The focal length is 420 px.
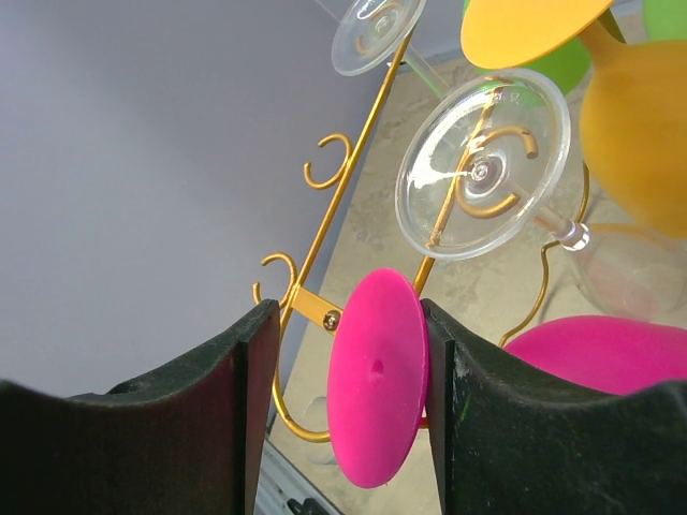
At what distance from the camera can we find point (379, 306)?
0.512 feet

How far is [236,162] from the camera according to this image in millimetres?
674

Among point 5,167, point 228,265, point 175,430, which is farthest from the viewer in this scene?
point 228,265

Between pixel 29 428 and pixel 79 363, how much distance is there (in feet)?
2.163

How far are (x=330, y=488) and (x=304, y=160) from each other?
52.9 centimetres

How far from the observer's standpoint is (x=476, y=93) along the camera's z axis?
0.155m

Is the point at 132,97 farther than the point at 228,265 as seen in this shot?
No

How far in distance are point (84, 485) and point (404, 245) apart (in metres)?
0.606

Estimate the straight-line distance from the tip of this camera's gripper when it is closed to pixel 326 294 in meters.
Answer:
0.591

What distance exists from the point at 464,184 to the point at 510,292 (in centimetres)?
38.0

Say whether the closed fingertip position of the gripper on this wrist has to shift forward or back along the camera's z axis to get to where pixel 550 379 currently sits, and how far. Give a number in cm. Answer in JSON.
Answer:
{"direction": "back", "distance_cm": 7.1}

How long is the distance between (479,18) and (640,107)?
8.2cm

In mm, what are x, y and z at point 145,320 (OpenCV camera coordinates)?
(-306, 85, 625)

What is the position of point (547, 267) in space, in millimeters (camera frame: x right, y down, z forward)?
(219, 5, 466)

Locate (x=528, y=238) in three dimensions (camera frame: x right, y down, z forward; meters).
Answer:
(0.210, -0.029, 0.496)

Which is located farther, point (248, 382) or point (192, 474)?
point (248, 382)

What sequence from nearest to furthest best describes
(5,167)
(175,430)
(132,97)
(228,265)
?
(175,430)
(5,167)
(132,97)
(228,265)

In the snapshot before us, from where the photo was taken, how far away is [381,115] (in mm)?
781

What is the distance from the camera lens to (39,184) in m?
0.528

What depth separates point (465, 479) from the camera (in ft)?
0.284

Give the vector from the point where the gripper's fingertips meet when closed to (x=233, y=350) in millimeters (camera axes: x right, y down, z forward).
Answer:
(-26, 4, -53)

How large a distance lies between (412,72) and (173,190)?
0.461 meters

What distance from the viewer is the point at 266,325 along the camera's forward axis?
0.400ft

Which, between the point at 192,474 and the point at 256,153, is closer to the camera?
the point at 192,474

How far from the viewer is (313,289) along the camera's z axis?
0.781m

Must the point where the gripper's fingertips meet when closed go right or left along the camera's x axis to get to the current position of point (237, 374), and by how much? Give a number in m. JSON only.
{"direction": "left", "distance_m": 0.024}

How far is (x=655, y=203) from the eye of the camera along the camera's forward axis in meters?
0.207
